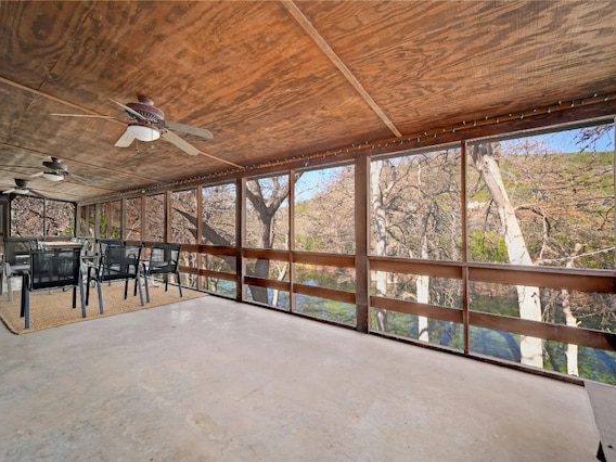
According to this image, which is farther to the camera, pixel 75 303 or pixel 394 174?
pixel 394 174

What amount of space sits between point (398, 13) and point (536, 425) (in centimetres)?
265

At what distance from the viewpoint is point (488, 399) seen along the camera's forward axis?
207cm

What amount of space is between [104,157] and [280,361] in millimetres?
4245

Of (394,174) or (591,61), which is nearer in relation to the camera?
(591,61)

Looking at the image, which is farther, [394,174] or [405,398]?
[394,174]

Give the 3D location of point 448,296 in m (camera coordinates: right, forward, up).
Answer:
(3.87, 7.55, -1.82)

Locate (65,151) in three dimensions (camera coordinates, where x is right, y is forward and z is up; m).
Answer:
(-3.68, 3.96, 1.21)

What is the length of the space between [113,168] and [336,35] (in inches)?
201

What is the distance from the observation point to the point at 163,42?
1.68 metres

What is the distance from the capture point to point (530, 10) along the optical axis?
4.61 feet

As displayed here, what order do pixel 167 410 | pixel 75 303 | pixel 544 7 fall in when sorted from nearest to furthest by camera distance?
pixel 544 7
pixel 167 410
pixel 75 303

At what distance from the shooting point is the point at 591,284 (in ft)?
7.69

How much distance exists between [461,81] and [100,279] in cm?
504

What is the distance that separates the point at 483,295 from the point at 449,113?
624 centimetres

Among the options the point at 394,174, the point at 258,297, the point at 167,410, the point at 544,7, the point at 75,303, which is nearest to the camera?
the point at 544,7

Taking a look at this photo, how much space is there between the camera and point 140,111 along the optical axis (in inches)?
86.2

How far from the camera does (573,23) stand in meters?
1.49

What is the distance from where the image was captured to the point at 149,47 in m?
1.71

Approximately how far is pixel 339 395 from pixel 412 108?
2.53 metres

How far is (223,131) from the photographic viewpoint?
311cm

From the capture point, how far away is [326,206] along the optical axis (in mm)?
7934

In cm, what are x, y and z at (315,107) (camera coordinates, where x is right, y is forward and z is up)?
(6, 254, 116)
